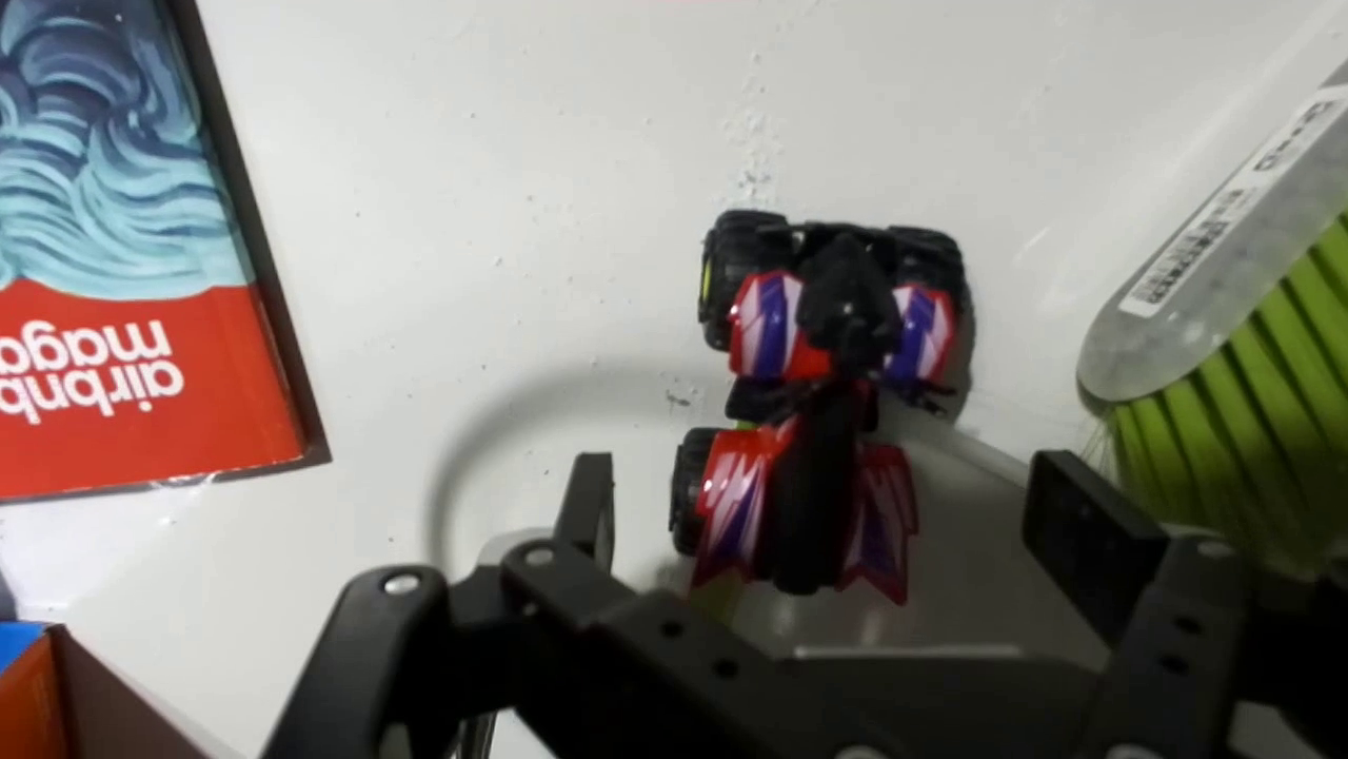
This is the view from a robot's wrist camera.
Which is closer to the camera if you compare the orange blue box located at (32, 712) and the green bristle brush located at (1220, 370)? the green bristle brush
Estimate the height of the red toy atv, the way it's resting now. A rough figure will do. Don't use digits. forty-five millimetres
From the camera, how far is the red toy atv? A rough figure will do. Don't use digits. one hundred forty-one millimetres
